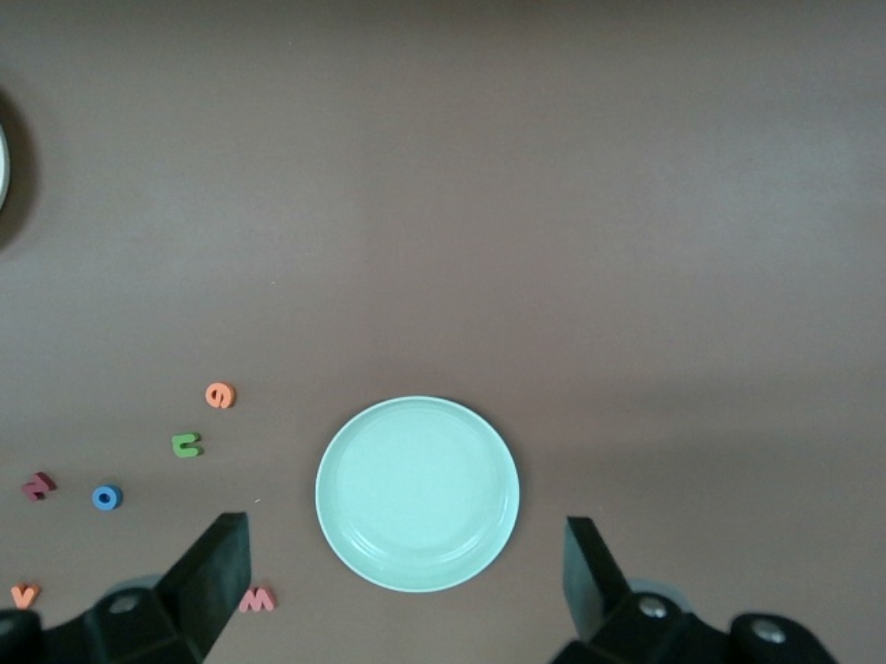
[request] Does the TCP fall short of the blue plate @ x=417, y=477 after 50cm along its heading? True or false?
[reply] false
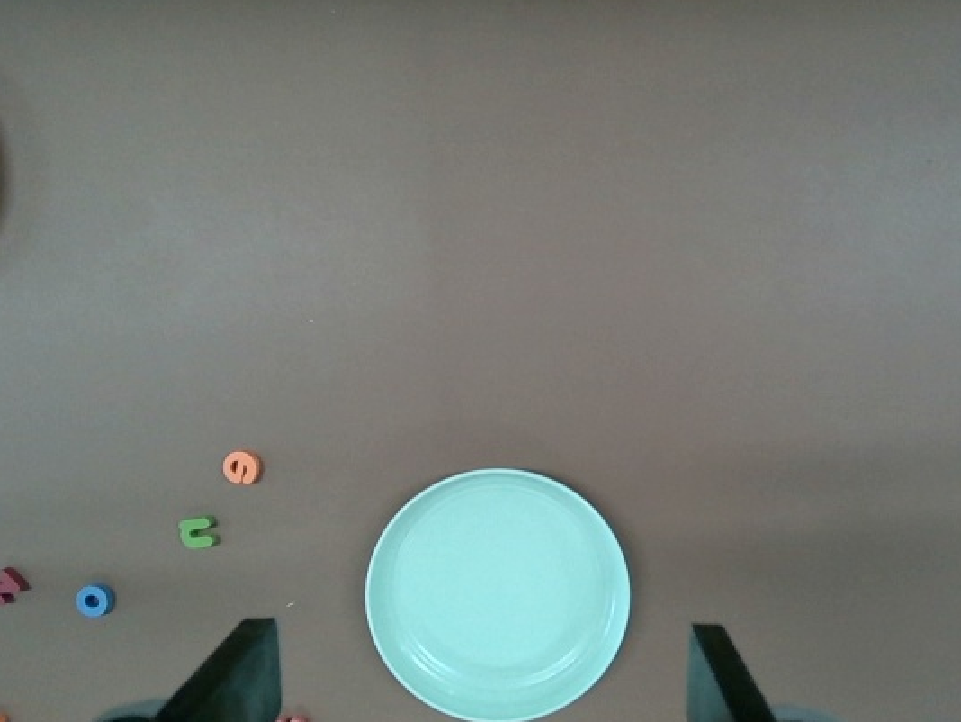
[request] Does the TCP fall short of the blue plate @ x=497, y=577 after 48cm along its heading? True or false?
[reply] false
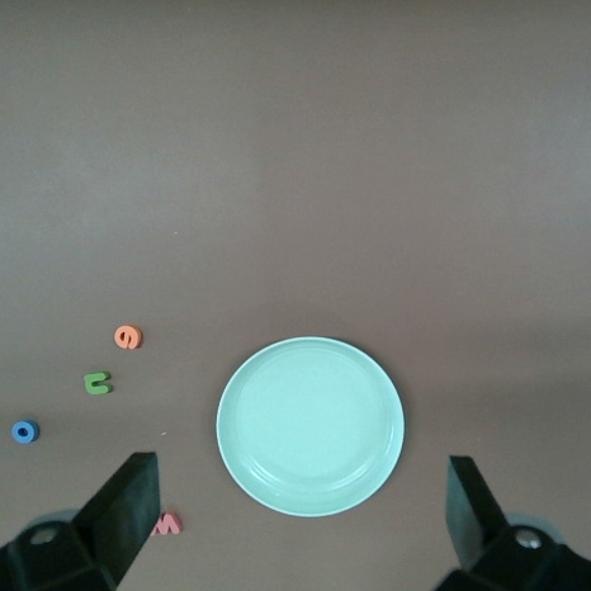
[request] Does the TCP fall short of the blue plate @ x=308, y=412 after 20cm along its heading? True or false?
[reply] true
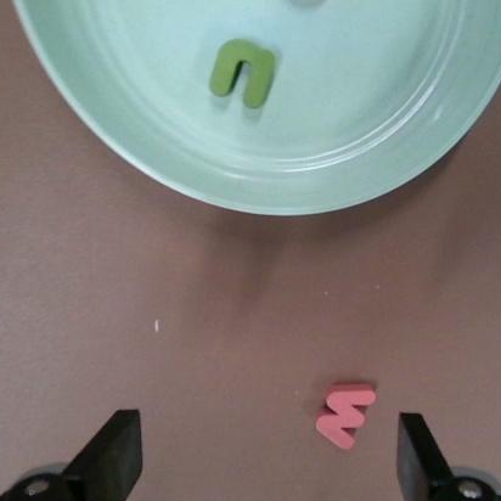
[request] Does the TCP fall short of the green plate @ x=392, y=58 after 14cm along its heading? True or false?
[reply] false
